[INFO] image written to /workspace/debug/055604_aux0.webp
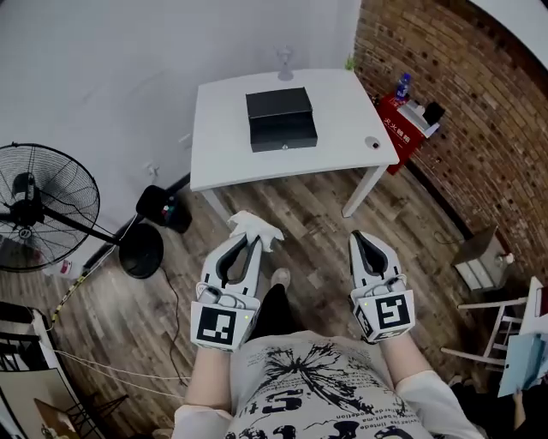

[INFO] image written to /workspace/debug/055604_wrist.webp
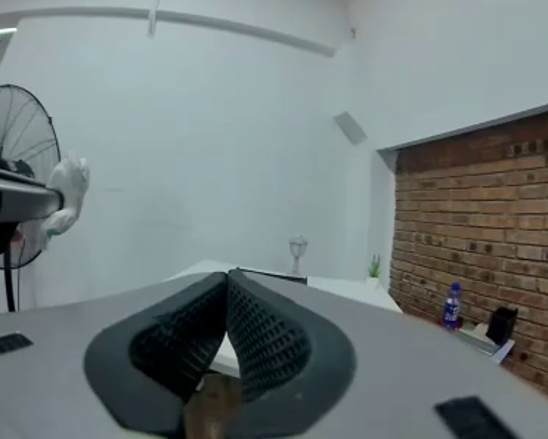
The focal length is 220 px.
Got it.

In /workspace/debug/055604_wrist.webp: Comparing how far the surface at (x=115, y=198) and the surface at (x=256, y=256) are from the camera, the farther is the surface at (x=256, y=256).
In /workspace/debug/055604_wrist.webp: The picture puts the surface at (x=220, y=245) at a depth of 1.34 m.
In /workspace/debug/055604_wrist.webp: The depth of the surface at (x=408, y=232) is 1.49 m.
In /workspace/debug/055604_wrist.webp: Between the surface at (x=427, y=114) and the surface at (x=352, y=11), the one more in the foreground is the surface at (x=427, y=114).
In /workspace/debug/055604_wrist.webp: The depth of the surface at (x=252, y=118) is 1.31 m.
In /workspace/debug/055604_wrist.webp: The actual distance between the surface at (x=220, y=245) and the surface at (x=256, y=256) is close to 0.23 m.
